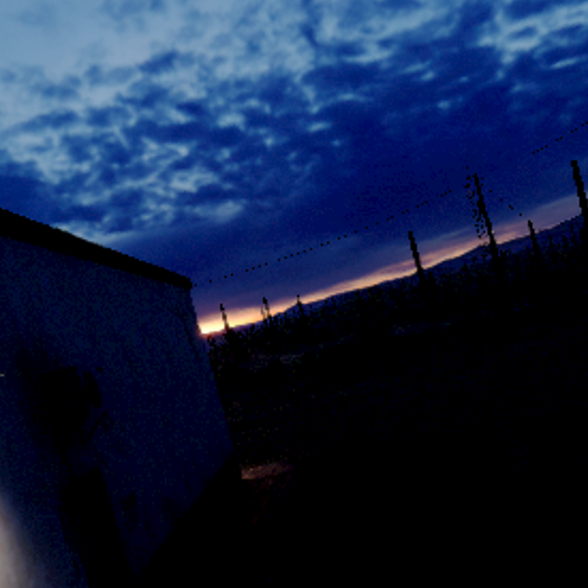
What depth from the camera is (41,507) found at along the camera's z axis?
6.11 metres

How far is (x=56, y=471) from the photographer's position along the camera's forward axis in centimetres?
664

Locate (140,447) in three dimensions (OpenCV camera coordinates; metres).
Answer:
(-2.16, 2.16, 9.37)

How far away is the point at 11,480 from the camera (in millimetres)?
5759

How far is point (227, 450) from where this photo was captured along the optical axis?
1549cm

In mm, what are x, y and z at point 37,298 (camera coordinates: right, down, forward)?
(-2790, 76, 7534)

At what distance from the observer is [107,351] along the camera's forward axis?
9296 mm

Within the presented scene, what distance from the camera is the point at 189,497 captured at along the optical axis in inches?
436

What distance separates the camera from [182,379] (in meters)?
13.2

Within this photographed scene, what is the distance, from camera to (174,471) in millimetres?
10672

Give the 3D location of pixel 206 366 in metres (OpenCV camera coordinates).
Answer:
(-2.07, 1.74, 15.89)

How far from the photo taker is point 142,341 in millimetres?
11133
